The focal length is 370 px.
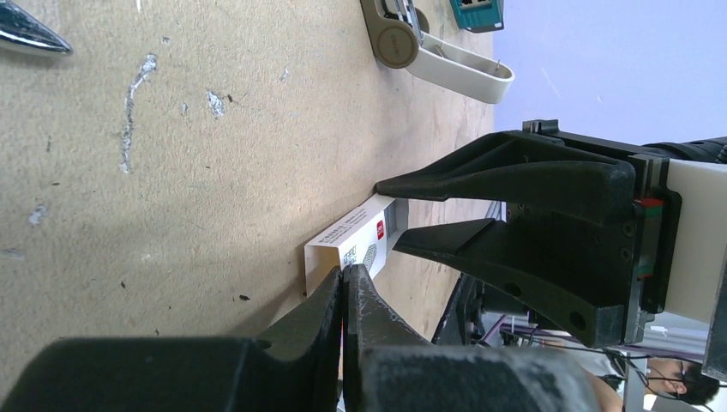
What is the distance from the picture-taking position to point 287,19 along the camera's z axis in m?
0.138

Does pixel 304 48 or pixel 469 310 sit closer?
pixel 304 48

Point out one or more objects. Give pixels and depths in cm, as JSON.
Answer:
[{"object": "wrench", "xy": [26, 30], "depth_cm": 6.5}]

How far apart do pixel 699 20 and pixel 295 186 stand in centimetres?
67.2

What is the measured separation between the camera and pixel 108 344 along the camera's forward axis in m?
0.034

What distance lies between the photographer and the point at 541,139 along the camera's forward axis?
17.7 cm

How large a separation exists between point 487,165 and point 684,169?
3.22 inches

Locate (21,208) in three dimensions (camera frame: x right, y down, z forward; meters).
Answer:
(-0.066, 0.000, 0.070)

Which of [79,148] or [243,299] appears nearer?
[79,148]

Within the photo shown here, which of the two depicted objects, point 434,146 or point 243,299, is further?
point 434,146

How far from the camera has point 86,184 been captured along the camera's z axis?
79 millimetres

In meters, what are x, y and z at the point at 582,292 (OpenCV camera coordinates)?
(0.087, 0.034, 0.149)

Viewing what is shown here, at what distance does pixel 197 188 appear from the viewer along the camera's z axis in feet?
0.345

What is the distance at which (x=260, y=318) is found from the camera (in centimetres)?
13.1

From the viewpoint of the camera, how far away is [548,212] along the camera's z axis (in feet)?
0.590

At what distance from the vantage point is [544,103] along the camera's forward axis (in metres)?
0.639

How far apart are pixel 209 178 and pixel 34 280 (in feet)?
0.155

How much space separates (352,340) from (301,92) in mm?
104
